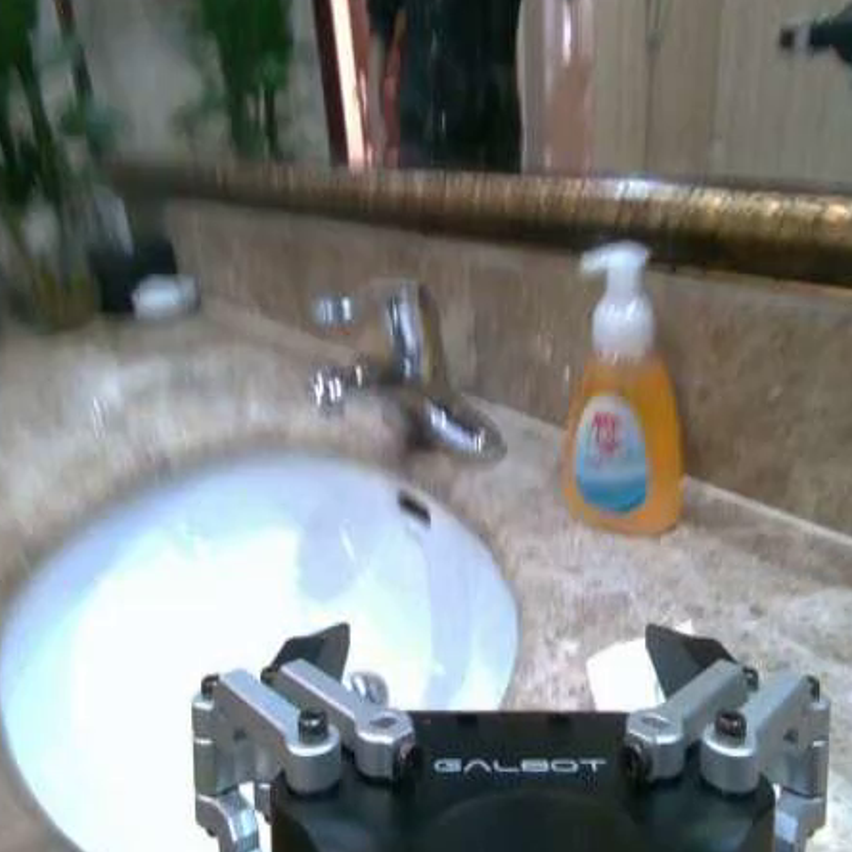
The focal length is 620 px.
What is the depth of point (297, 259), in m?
0.83
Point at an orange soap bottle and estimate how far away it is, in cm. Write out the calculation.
Pixel: (625, 437)
Edges: (577, 389), (671, 389)
Size in the image = 671 - 577 = 94 px
True size ≈ 6.6 cm
Depth = focal length × true size / size in the image = 620 × 6.6 / 94 = 43.5 cm
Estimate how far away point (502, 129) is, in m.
1.52
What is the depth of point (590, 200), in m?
0.49
